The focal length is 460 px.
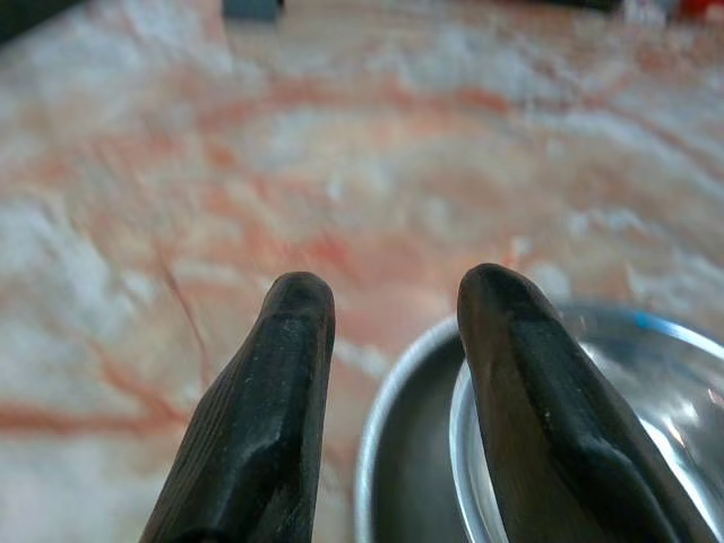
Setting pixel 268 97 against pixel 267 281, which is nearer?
pixel 267 281

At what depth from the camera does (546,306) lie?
82 mm

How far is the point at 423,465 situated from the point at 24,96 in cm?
42.4

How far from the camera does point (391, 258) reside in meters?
0.277

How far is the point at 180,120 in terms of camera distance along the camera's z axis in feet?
1.215

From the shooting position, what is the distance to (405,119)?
15.75 inches

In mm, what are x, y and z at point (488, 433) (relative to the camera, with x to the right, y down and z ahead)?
(21, 28, 79)

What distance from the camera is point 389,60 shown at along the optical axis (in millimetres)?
487

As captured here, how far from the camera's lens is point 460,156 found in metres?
0.365

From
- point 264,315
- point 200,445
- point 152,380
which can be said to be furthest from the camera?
point 152,380

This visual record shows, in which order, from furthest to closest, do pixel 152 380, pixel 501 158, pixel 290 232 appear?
1. pixel 501 158
2. pixel 290 232
3. pixel 152 380

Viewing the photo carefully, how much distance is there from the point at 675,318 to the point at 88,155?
15.61 inches

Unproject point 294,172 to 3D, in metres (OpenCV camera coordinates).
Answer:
(-0.050, -0.071, 0.332)

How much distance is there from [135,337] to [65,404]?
0.040 metres

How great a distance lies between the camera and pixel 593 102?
460 mm

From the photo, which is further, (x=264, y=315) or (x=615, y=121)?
(x=615, y=121)

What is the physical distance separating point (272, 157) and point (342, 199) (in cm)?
7.0

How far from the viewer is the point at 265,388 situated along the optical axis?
0.061m

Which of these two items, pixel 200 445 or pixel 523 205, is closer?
pixel 200 445

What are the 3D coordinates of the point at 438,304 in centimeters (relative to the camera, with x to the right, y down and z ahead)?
(4.1, 1.9, 25.6)

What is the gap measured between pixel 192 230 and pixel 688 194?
368 millimetres

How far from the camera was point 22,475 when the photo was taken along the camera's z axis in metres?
0.179

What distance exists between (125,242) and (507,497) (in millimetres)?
261
